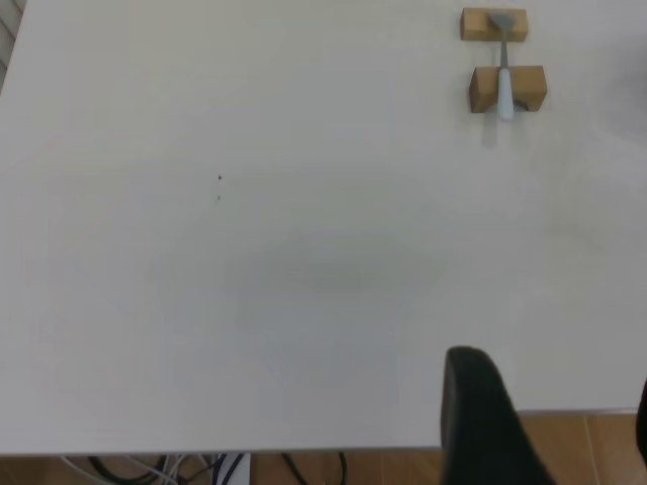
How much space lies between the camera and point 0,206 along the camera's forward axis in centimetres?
55.1

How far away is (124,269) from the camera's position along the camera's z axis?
1.714 ft

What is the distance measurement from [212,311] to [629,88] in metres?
0.43

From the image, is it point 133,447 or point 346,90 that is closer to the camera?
point 133,447

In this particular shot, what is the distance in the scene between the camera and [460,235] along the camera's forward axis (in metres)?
0.53

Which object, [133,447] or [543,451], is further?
[543,451]

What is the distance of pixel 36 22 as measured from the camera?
2.103 feet

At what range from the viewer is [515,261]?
51.6cm

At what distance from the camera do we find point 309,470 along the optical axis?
1.22 meters

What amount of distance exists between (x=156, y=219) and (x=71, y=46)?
22.4cm

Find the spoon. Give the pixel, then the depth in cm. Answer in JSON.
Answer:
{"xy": [501, 71], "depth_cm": 55.9}

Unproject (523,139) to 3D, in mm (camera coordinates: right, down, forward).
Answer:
(175, -100, 567)

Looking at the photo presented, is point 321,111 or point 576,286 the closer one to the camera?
point 576,286

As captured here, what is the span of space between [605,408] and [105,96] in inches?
20.23

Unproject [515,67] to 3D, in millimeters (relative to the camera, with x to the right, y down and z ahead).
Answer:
(167, -166, 564)

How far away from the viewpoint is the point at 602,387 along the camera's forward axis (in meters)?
0.47

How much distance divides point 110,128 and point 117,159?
3.5 cm

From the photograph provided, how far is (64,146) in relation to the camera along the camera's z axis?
57.6 centimetres
